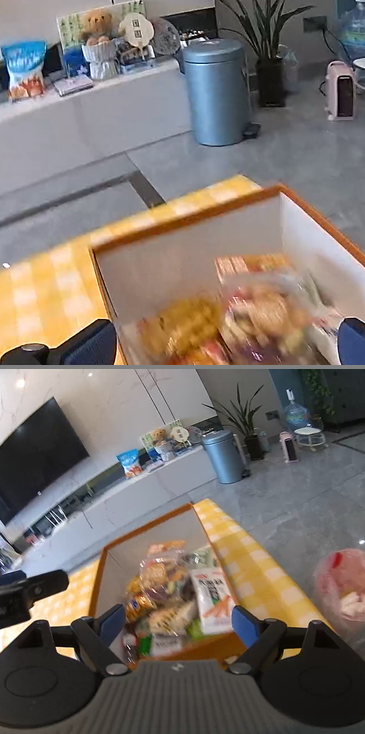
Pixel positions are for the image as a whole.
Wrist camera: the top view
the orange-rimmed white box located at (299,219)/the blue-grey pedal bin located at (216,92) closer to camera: the orange-rimmed white box
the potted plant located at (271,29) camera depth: 1.8 m
